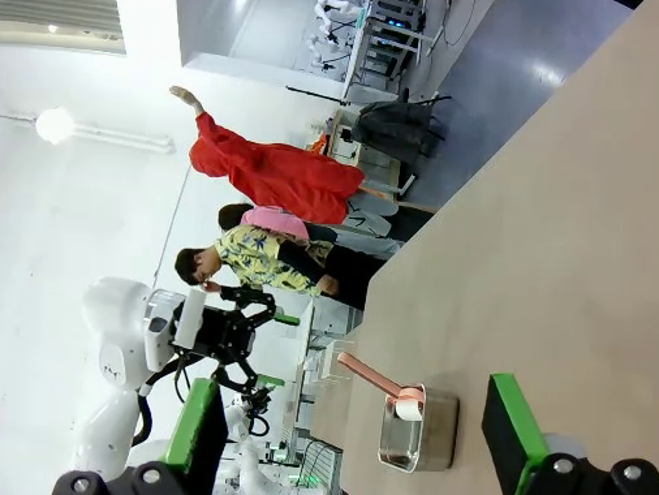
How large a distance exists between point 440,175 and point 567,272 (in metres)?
3.10

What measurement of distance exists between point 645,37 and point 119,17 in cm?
408.1

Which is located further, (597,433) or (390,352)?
(390,352)

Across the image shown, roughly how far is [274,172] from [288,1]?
2.98m

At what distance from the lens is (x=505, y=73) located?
259.3 cm

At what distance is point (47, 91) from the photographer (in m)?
4.06

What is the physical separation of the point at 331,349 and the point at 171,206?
296.6cm

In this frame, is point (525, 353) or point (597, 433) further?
point (525, 353)

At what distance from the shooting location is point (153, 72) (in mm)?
3805

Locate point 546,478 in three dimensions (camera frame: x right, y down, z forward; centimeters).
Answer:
(4.9, 5.3, 9.0)

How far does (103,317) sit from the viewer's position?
656mm

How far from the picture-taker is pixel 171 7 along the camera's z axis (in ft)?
10.40

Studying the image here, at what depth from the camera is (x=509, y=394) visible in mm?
131

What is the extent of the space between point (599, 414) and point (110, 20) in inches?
170.81

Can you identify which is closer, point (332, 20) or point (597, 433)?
point (597, 433)

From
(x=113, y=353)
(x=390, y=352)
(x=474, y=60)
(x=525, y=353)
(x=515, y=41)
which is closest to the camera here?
(x=525, y=353)

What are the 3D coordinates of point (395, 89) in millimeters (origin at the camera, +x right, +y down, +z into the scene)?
(670, -1659, 4719)

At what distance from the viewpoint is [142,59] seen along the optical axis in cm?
367.0

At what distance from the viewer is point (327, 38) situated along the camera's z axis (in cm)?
435.9

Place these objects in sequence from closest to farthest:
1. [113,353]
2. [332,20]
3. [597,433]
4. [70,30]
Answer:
1. [597,433]
2. [113,353]
3. [70,30]
4. [332,20]

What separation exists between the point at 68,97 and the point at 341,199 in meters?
3.41

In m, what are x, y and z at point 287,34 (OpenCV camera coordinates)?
(-0.447, -2.134, 4.405)

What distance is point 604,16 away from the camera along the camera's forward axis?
1609mm
